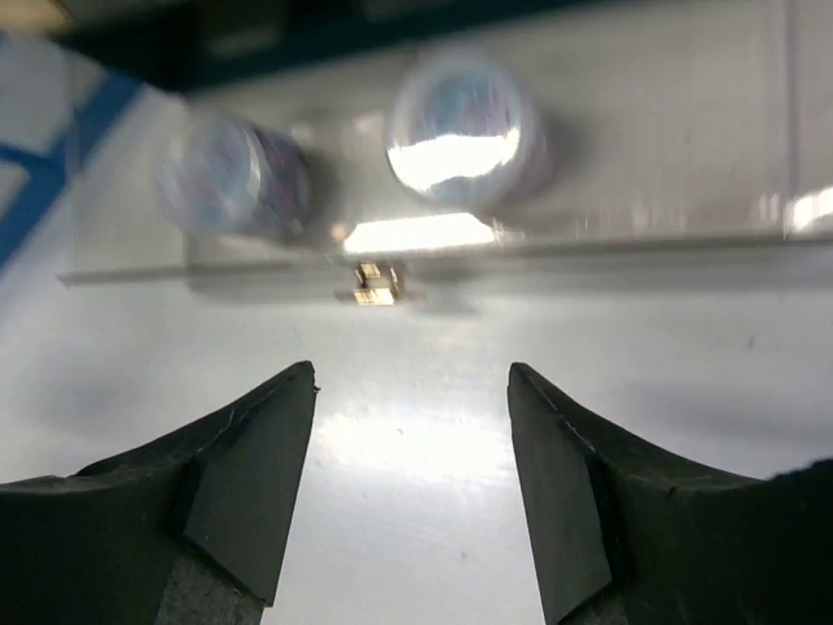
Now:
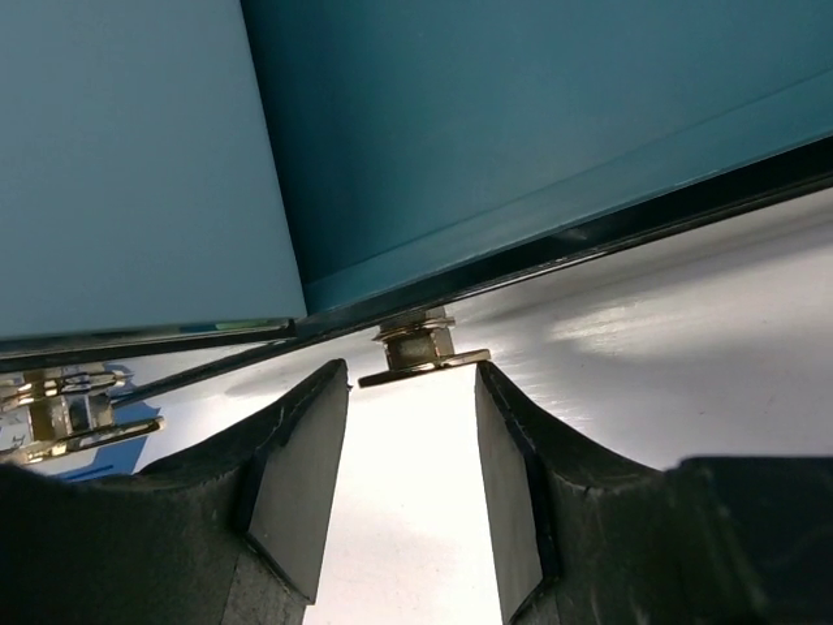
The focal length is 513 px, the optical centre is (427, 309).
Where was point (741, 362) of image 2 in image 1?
[566, 96]
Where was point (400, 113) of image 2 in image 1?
out of view
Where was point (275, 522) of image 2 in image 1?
on the gripper
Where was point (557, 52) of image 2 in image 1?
out of view
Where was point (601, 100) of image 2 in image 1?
out of view
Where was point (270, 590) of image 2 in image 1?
on the gripper
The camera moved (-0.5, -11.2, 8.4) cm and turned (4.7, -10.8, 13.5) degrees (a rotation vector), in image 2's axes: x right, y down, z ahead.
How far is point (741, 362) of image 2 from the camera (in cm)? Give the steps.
In image 1: (566, 96)
Lens distortion: small
Without the rotation = (566, 96) rotated by (-4.7, 10.8, -13.5) degrees = (617, 94)
Parallax in y = 94 - 362 = -268 px
Pixels from centre = 94 - 309 = -215 px
Depth = (focal length * move down - pixels from centre * move ahead) / parallax = (513 * (-11.2) - (-215) * 8.4) / (-268) = (-5745.6 - (-1806)) / (-268) = -3939.6 / (-268) = 14.7 cm
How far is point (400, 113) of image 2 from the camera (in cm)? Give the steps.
In image 1: out of view, so can't triangulate
Estimated depth ~ 10.8 cm
